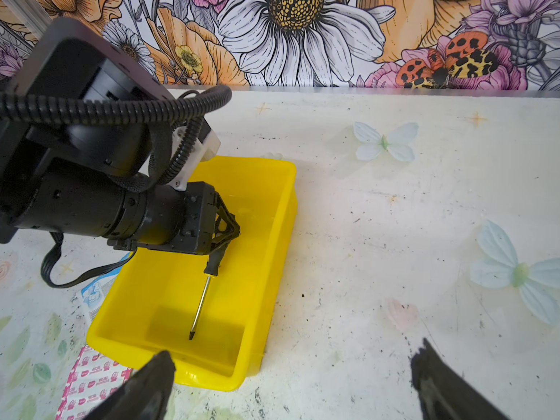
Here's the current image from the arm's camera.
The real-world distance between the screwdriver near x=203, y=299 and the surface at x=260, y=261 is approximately 87 mm.
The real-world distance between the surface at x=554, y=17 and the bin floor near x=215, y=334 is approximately 604 mm.
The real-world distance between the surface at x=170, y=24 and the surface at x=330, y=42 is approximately 339 mm.
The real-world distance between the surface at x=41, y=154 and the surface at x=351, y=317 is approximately 291 mm.
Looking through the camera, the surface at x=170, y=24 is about 541 mm away.
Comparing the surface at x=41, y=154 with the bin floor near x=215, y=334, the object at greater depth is the bin floor near x=215, y=334.
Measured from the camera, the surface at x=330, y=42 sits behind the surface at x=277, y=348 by 177 mm.
